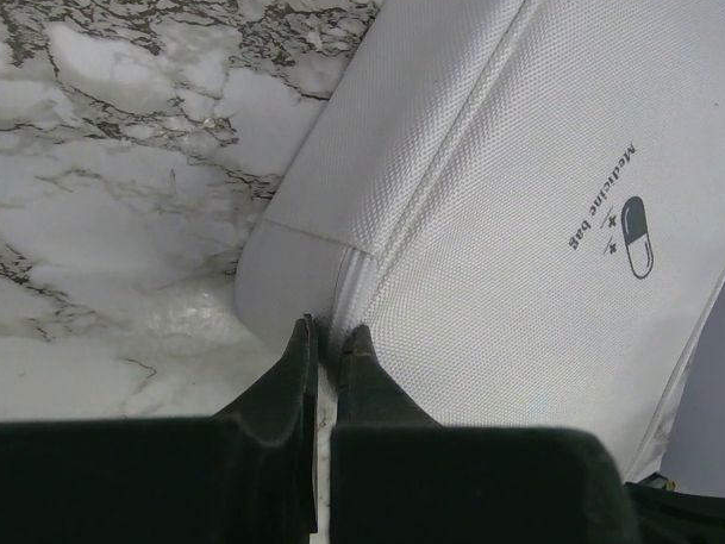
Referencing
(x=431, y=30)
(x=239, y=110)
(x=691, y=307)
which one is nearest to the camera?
(x=431, y=30)

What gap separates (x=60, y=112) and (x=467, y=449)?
0.177m

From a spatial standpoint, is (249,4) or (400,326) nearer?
(400,326)

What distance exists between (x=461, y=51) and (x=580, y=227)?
0.088 metres

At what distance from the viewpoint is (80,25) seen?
153 mm

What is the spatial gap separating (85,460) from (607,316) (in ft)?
0.744

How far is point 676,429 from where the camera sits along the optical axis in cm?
68.3

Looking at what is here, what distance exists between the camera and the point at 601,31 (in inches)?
6.61

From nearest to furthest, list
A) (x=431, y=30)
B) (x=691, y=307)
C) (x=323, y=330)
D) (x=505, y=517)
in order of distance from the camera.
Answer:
(x=505, y=517)
(x=323, y=330)
(x=431, y=30)
(x=691, y=307)

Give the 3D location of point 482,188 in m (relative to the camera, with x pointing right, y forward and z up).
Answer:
(0.040, 0.154, 0.027)

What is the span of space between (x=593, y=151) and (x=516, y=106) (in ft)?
0.161

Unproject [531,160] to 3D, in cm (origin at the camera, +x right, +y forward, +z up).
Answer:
(5.9, 16.3, 3.9)

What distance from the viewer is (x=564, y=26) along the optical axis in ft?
0.517

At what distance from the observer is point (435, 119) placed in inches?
5.64

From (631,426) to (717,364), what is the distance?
510 mm

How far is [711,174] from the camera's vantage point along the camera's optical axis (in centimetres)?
23.7

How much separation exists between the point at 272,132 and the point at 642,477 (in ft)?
2.280

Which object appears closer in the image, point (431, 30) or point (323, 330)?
point (323, 330)

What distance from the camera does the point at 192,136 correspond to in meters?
0.182

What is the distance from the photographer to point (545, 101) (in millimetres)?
160

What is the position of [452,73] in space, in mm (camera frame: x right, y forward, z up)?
(28, 145, 62)

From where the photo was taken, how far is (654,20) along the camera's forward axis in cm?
18.3

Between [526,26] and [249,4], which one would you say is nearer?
[526,26]
